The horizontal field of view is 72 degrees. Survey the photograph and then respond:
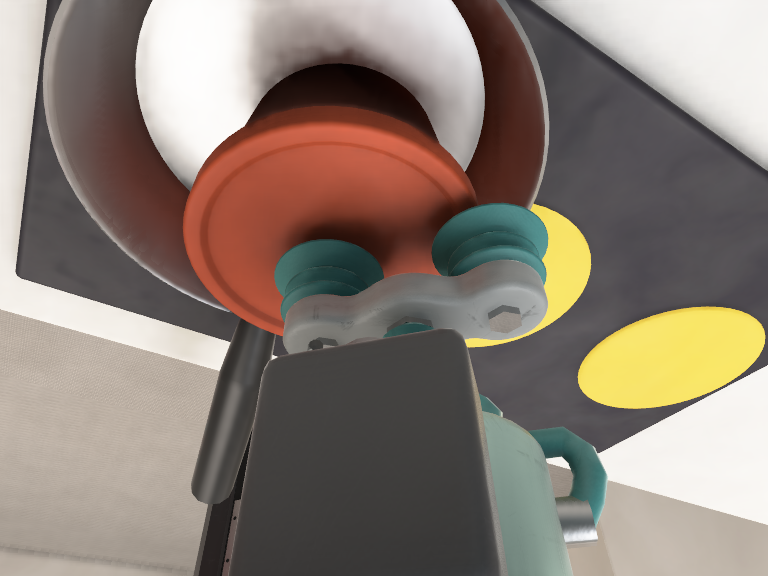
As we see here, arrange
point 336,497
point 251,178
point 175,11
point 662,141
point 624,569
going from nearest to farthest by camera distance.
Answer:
point 336,497
point 251,178
point 175,11
point 662,141
point 624,569

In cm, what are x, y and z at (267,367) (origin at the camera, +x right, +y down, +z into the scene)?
(-1.8, 1.2, 8.0)

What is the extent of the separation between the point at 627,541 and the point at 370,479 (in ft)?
6.58

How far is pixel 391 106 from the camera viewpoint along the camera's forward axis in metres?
0.15

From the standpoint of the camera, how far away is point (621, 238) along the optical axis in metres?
0.24

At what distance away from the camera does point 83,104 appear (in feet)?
0.52

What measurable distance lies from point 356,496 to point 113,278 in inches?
9.14

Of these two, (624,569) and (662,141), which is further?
(624,569)

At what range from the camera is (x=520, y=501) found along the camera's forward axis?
0.09 metres

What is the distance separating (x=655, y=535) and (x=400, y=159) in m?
1.91

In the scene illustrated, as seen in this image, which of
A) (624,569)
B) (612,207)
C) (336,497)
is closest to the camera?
(336,497)

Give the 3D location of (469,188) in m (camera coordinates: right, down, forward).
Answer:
(0.024, -0.028, 0.146)

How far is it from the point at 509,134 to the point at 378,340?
0.398ft

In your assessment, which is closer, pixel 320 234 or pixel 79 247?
pixel 320 234

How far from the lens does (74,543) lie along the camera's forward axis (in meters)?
2.76

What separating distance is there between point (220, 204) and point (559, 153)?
0.13 metres

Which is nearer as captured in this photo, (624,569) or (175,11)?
(175,11)

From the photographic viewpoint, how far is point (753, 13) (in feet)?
0.60

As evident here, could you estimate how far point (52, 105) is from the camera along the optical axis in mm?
147

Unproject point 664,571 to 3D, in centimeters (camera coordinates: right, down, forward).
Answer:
(84.5, 85.4, 158.6)

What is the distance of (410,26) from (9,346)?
1753mm

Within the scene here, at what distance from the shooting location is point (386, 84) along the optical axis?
16.9 centimetres

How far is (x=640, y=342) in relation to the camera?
0.978 ft
